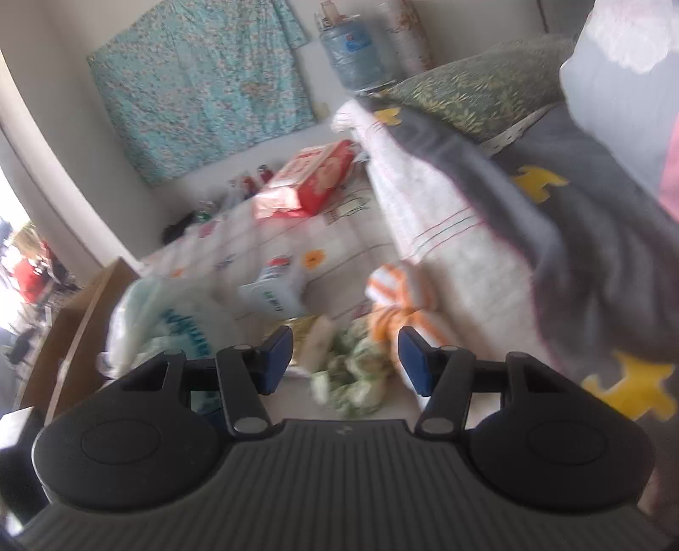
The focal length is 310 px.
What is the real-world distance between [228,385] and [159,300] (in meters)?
0.32

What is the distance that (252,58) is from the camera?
1.42 meters

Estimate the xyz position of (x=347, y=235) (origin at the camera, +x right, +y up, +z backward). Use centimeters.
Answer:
(0.6, 3.4, -39.4)

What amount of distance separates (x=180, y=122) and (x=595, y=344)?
2.03 meters

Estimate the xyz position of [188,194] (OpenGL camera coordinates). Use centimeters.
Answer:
(-103.1, 45.4, -191.5)

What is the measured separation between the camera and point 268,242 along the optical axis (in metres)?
0.47

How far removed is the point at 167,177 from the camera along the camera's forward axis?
183.5 cm

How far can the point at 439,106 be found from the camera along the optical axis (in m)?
0.37

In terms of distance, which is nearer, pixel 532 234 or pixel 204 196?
pixel 532 234

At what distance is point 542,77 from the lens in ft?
1.17

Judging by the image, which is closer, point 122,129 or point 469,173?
point 469,173

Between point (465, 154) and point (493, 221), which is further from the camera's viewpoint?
point (465, 154)

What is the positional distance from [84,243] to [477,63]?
2.15 m

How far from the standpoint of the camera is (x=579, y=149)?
0.821 feet

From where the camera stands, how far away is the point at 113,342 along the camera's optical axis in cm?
28.5

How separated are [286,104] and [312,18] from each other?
527 mm

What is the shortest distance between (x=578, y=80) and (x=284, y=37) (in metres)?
1.69

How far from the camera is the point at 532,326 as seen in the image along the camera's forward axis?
0.17 m

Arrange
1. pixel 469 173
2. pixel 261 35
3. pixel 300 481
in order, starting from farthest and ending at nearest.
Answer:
pixel 261 35
pixel 469 173
pixel 300 481

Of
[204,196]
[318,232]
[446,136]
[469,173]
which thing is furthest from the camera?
[204,196]

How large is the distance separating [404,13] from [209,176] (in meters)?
1.54

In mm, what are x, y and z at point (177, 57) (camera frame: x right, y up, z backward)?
(-934, 1163, -1334)

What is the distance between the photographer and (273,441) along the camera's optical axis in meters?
0.05
